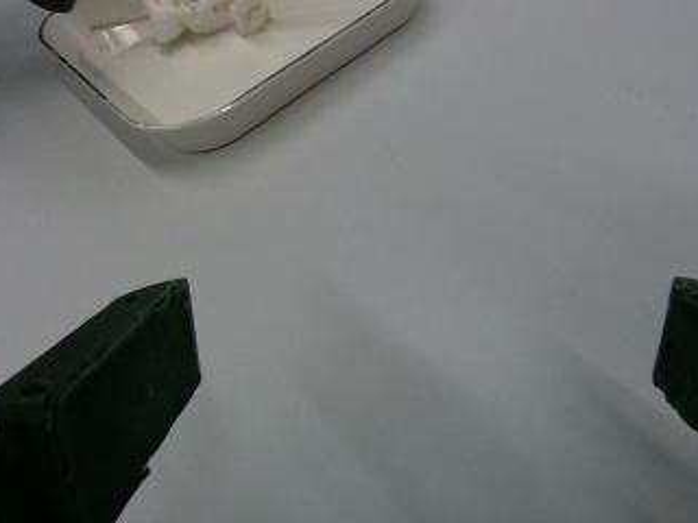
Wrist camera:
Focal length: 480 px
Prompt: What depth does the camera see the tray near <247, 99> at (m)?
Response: approximately 0.175m

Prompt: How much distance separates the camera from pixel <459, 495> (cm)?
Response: approximately 10.3cm

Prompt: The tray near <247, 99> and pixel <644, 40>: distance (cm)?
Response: approximately 15.7cm

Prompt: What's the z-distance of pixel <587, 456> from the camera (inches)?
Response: approximately 4.0in

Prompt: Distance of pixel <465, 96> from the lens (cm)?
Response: approximately 18.0cm

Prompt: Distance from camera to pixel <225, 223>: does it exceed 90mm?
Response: yes

